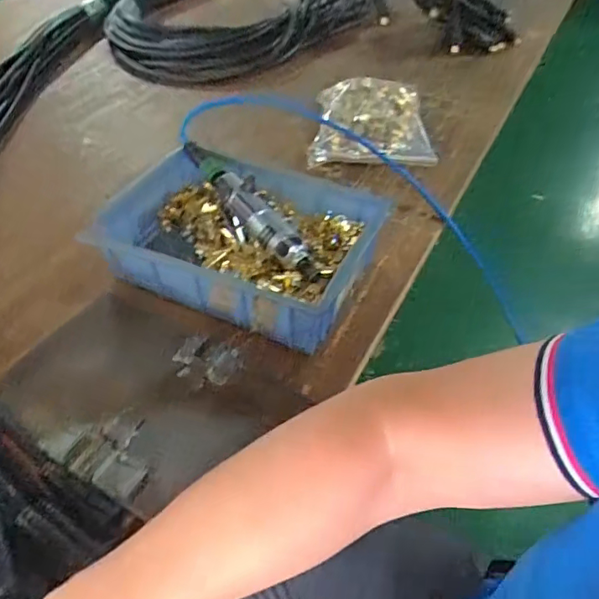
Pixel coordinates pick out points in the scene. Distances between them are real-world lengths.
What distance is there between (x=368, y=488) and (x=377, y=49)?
1.024 metres

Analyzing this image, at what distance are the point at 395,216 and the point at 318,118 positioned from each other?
0.188 meters

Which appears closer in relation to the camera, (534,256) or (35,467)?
(35,467)

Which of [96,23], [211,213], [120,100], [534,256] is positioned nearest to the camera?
[211,213]

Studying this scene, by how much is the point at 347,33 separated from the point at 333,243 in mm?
746

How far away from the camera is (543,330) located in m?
2.078

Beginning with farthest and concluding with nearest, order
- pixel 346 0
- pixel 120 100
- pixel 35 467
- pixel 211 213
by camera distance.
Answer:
pixel 346 0
pixel 120 100
pixel 211 213
pixel 35 467

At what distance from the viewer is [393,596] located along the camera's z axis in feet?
1.970

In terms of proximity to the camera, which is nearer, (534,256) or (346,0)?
(346,0)

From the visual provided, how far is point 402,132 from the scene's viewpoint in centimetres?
84.4

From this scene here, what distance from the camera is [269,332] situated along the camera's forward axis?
0.570m

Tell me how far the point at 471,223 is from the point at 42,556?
5.484 feet

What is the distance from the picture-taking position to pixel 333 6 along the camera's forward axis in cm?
131.8

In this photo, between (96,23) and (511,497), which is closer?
(511,497)

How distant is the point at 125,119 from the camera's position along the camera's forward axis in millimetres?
949

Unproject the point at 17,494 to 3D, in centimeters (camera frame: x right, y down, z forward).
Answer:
(-22.2, 15.3, 42.4)

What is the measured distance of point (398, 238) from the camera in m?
0.704

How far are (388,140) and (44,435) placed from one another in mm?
614

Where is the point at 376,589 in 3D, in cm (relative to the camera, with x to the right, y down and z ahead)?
(8.6, 32.6, 60.7)

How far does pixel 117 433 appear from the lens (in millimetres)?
493

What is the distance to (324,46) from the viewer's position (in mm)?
1206

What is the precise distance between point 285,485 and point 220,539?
0.167 feet

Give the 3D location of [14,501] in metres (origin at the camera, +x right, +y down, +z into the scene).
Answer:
(-0.221, 0.156, 0.419)
